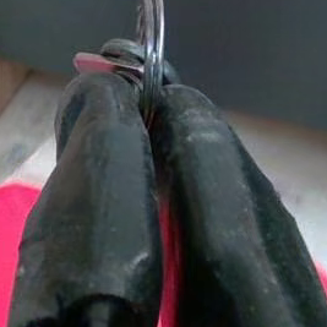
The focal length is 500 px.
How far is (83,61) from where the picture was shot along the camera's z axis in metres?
0.102

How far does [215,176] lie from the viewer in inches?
2.51

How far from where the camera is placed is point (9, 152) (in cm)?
94.1

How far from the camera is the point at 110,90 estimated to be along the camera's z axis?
79 millimetres

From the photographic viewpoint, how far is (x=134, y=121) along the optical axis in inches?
2.78

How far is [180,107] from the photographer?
0.264ft

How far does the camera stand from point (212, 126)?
0.074 m

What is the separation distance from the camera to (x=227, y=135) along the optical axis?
73mm
